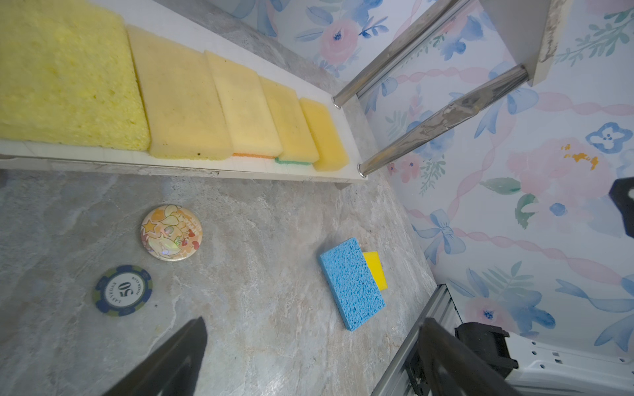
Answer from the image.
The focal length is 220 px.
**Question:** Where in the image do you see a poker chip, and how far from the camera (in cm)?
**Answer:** column 122, row 290, 19.4 cm

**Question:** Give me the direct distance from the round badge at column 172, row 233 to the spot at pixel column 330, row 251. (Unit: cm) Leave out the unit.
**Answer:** 23.1

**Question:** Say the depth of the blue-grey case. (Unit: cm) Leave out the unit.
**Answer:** no blue-grey case visible

